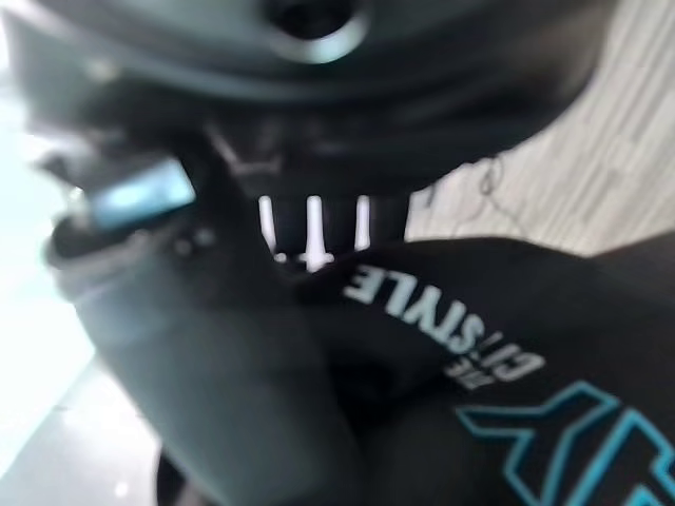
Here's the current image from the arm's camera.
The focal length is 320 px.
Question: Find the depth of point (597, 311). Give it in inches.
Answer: about 5.9 in

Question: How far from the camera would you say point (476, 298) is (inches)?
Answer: about 5.8 in

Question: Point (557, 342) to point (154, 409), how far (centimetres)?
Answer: about 14.7 cm

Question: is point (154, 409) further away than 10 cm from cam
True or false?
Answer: false

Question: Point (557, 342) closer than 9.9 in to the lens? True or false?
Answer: true

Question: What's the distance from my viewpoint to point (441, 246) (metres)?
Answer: about 0.172 m

